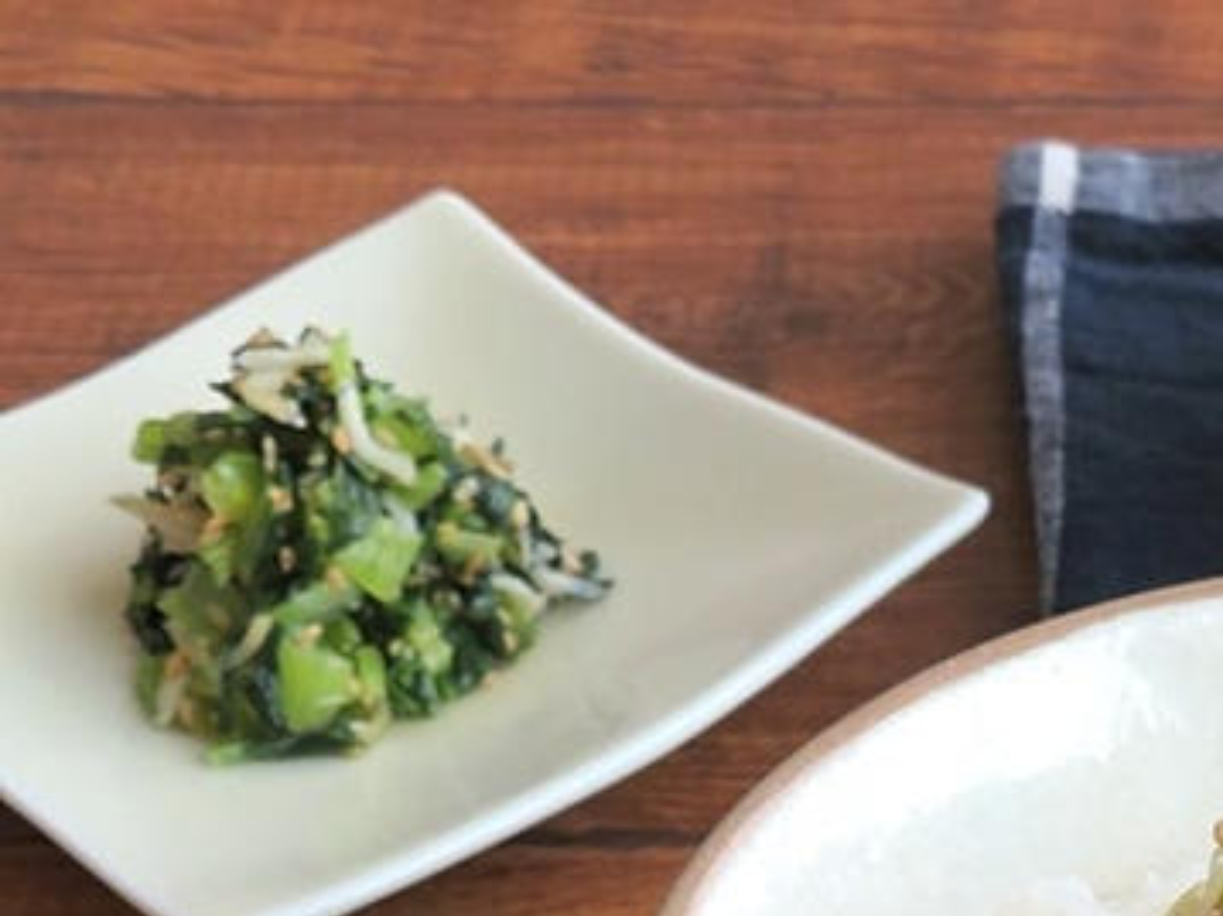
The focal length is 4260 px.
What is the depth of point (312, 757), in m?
0.429
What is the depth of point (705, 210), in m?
0.518
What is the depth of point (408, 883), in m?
0.399
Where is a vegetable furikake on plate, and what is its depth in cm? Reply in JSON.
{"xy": [329, 558], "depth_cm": 42.9}
